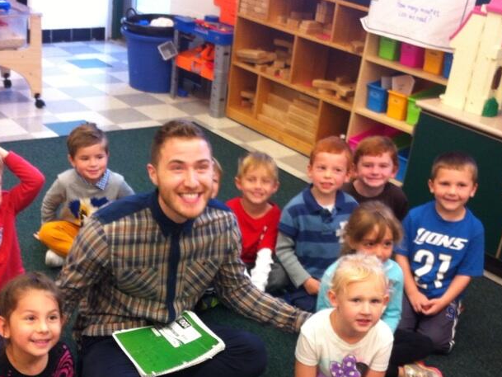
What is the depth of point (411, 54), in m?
4.03
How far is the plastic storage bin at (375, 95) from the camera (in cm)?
424.6
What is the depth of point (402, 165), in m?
4.18
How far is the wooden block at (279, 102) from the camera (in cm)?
504.5
